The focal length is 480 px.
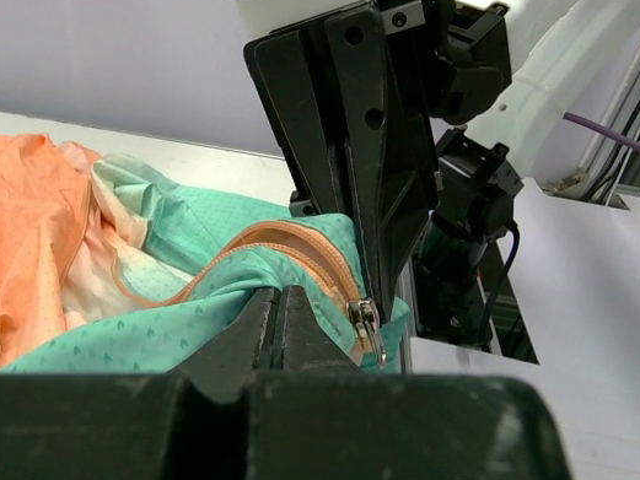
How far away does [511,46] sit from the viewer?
0.329 metres

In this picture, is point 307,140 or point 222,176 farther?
point 222,176

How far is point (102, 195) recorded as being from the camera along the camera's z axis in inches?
17.79

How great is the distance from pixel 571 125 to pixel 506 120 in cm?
35.9

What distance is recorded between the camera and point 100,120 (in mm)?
756

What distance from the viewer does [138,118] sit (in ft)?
2.456

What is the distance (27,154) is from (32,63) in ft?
0.959

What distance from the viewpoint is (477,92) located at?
232mm

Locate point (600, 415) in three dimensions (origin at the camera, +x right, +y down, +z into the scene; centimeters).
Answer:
(23.1, 14.5, 40.3)

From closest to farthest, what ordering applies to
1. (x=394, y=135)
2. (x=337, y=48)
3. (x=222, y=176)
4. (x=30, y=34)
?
1. (x=337, y=48)
2. (x=394, y=135)
3. (x=222, y=176)
4. (x=30, y=34)

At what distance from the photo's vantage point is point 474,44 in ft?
0.991

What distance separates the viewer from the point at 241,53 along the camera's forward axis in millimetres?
685

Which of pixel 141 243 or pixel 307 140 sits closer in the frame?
pixel 307 140

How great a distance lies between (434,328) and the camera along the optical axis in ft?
1.481

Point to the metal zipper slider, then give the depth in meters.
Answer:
(367,324), 0.171 meters

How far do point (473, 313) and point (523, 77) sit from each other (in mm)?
220

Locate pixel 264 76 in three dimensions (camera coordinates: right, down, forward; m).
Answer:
(-0.023, -0.067, 0.199)

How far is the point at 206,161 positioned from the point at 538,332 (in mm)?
457
